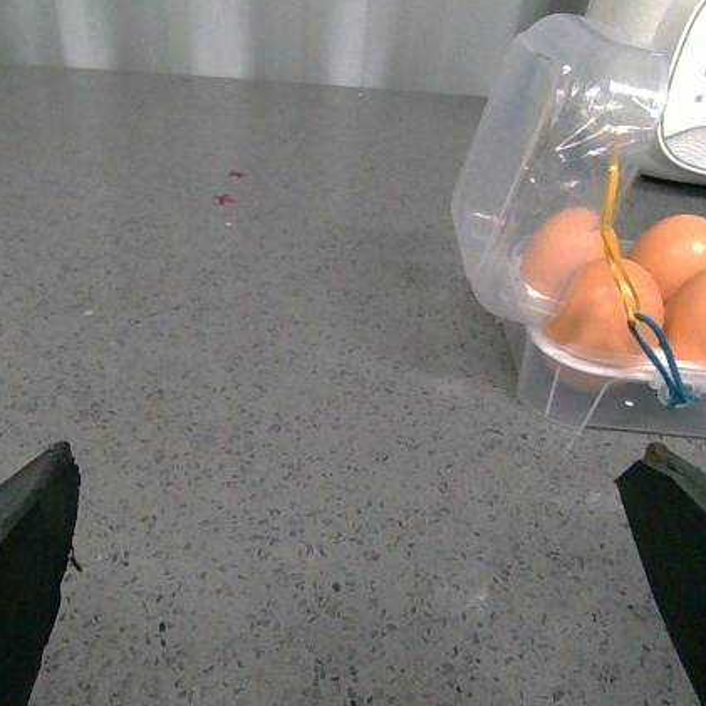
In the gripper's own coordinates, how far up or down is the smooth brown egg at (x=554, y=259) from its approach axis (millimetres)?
Move 36mm down.
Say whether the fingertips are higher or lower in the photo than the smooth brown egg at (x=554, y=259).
In the photo, the fingertips appear lower than the smooth brown egg at (x=554, y=259).
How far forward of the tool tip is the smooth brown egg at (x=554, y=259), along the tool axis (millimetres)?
Around 158mm to go.
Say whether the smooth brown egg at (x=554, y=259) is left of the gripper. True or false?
False.
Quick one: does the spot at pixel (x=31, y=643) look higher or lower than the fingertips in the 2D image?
The spot at pixel (x=31, y=643) is lower in the 2D image.
